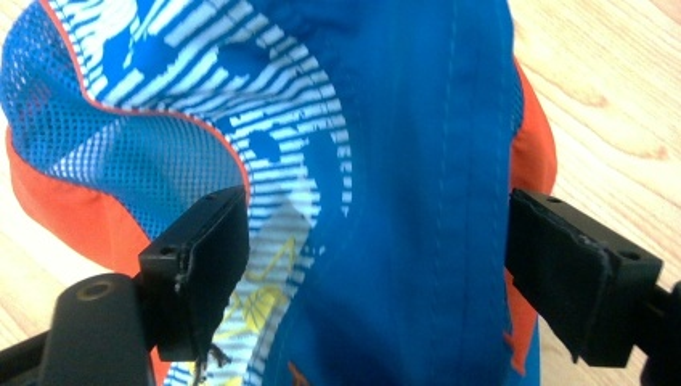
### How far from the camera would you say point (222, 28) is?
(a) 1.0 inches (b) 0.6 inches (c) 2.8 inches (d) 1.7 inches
(c)

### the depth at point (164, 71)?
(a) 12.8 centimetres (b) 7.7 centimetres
(b)

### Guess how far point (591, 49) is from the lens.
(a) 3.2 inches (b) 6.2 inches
(b)

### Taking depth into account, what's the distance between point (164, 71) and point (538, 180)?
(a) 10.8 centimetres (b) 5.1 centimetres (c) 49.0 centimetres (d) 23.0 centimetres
(a)

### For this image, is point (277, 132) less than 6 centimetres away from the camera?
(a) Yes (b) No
(b)

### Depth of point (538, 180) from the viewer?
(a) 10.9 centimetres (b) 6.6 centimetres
(a)

